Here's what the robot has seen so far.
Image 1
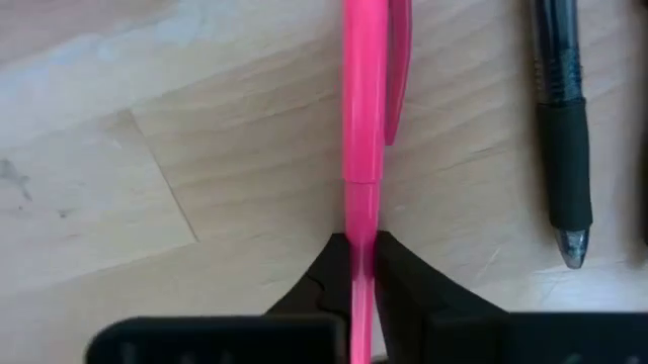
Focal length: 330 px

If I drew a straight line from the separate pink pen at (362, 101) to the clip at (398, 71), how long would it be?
1.0 cm
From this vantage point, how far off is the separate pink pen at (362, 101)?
7.5 cm
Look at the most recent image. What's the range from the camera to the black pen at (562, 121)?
7.2 cm
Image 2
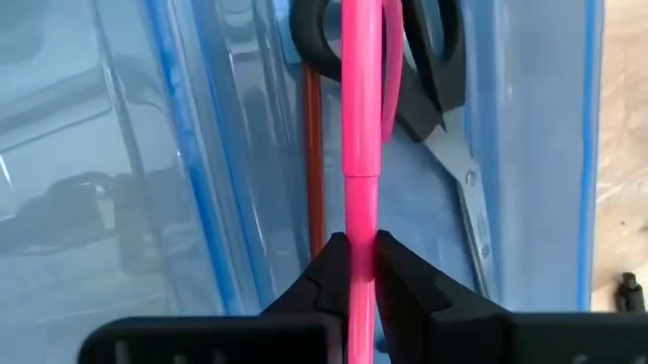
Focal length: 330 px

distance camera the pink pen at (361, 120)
9.0 cm
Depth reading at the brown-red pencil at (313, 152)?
13.3 cm
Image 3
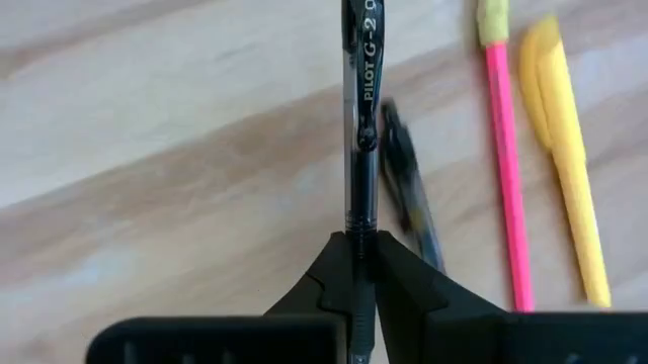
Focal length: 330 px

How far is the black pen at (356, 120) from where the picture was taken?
8.8 cm
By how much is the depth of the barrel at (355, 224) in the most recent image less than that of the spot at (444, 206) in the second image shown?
7.0 cm
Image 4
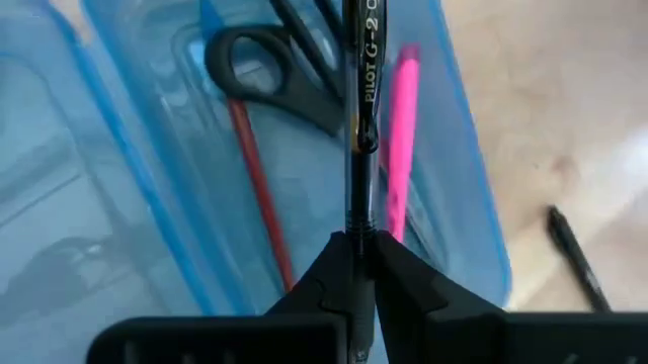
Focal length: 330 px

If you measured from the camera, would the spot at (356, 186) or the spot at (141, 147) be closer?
the spot at (356, 186)
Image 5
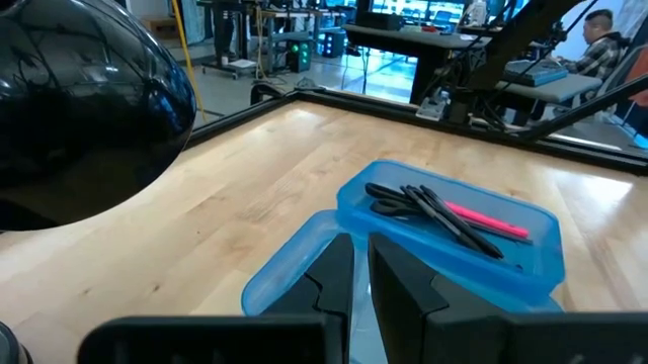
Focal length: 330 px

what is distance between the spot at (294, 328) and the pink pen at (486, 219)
39.9 cm
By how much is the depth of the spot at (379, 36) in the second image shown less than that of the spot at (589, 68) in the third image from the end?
5.9 cm
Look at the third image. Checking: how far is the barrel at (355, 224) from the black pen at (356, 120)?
2.9 cm
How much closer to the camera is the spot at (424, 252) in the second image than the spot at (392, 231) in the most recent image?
14.5 cm
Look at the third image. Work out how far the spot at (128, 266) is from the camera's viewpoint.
12.5 cm
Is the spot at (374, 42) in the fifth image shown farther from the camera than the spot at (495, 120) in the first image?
yes
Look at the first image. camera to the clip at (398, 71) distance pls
7.4 cm
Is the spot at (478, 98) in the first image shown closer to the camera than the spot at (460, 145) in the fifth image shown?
yes
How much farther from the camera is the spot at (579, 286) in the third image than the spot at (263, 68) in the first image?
8.3 cm
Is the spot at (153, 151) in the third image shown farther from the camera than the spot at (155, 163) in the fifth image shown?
no
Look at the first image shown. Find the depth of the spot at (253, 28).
7.5 cm
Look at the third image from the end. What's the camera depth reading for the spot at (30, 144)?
11.3 cm
